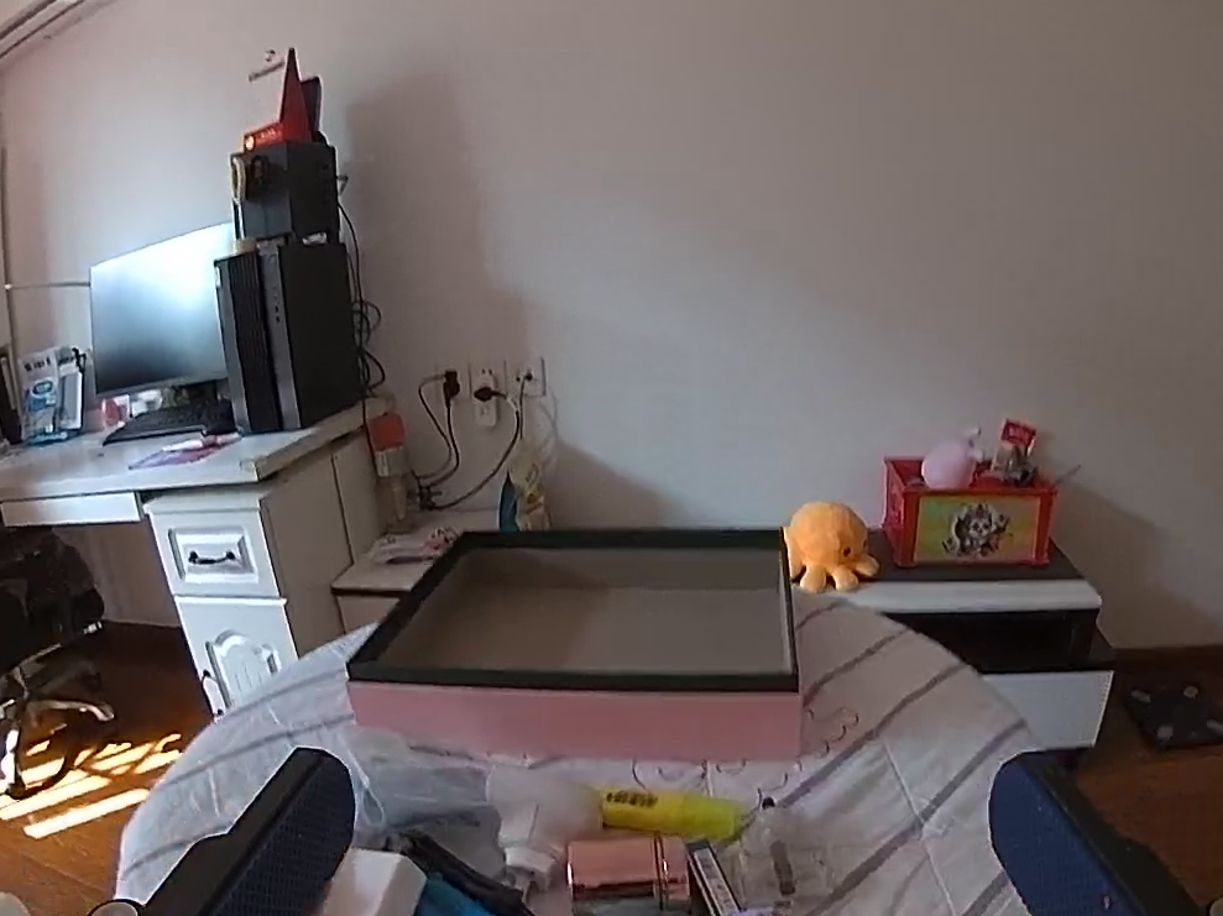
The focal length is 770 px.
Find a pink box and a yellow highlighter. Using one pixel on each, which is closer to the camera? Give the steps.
Pink box: at (601, 642), depth: about 56.0 cm
Yellow highlighter: at (683, 815), depth: about 37.0 cm
Compare the depths: 37.0 < 56.0
Closer to the camera: yellow highlighter
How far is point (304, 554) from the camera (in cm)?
129.4
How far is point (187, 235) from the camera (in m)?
1.38
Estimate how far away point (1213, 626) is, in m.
1.60
